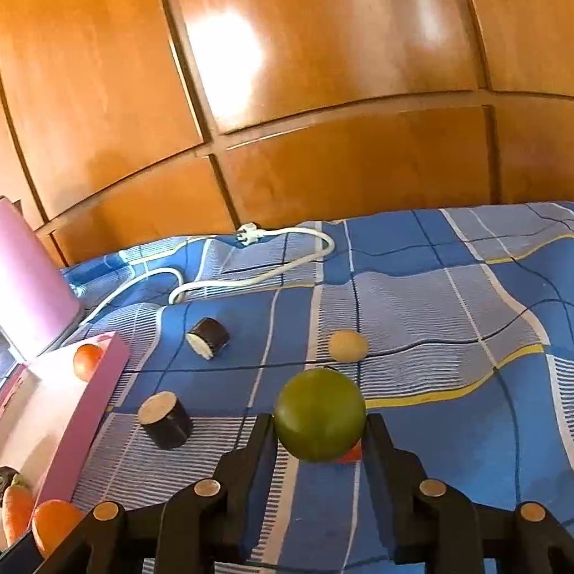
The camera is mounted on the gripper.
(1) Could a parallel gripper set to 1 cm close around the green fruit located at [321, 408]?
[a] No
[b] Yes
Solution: a
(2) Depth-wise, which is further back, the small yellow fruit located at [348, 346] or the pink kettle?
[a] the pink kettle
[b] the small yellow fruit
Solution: a
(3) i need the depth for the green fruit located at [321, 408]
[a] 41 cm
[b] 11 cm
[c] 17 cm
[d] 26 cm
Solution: b
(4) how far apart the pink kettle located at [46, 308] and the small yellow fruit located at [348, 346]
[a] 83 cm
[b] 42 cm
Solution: b
